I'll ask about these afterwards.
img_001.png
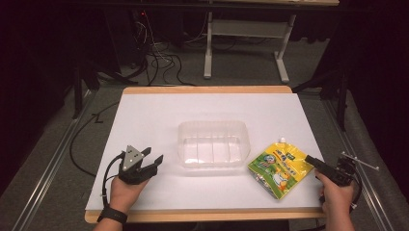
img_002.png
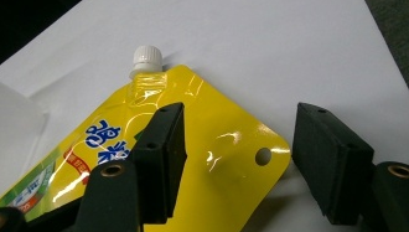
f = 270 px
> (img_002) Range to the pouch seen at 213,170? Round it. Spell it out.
thirteen centimetres
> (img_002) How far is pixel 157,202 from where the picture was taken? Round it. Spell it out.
eight centimetres
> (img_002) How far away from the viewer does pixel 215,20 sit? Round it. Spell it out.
twenty centimetres
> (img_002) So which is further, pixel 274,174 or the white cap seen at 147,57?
the white cap seen at 147,57
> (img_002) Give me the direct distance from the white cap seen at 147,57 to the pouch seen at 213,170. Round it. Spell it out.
ten centimetres
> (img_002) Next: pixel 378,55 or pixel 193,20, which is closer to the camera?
pixel 378,55
